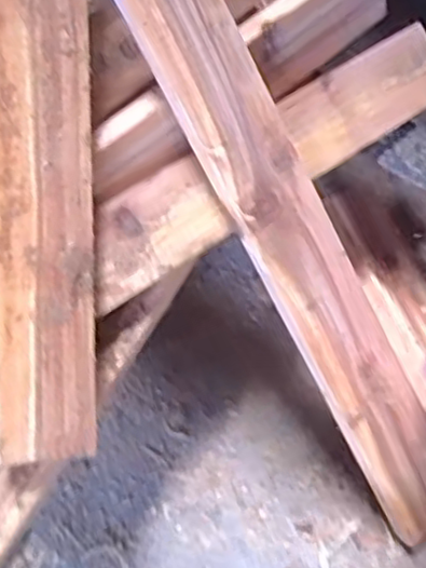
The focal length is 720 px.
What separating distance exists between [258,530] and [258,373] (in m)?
0.141

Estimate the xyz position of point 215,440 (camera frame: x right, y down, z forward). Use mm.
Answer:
(2, 143, 668)

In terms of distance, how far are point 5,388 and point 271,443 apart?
0.982ft

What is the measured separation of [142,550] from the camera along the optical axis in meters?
0.633

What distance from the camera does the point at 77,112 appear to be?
0.449 metres

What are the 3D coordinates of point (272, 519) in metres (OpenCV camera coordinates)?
(0.051, 0.205, 0.637)

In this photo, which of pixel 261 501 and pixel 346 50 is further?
pixel 261 501

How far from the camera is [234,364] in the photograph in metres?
0.690

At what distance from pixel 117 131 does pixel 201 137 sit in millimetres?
57

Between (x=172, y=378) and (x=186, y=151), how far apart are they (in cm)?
24.9

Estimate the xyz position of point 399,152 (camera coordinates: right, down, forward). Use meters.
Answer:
(0.151, -0.106, 0.588)

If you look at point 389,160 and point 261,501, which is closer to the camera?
point 389,160

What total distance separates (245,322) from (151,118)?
269 mm

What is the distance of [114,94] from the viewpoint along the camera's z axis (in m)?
0.511

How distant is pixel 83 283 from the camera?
1.507ft

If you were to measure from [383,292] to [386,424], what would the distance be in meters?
0.139

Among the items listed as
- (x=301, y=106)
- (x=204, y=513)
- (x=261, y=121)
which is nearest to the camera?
(x=261, y=121)

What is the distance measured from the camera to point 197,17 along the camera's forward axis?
1.531ft

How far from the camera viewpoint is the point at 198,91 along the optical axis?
47.3 cm

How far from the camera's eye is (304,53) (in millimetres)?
545

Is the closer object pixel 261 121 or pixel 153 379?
pixel 261 121

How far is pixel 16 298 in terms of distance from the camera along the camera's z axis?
44.0 centimetres

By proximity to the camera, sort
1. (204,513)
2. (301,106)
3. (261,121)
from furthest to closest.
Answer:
(204,513), (301,106), (261,121)
